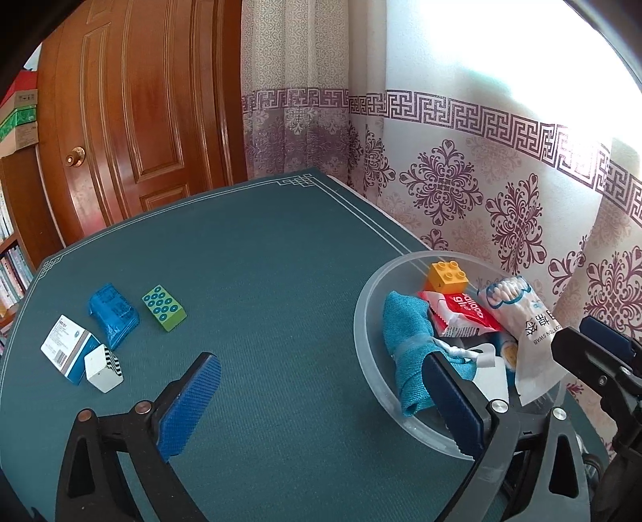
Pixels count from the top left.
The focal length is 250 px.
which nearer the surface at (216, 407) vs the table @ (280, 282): the surface at (216, 407)
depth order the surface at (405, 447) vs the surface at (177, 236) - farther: the surface at (177, 236)
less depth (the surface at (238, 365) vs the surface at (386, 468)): the surface at (386, 468)
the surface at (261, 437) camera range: 15.2 cm
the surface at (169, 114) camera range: 55.7 cm
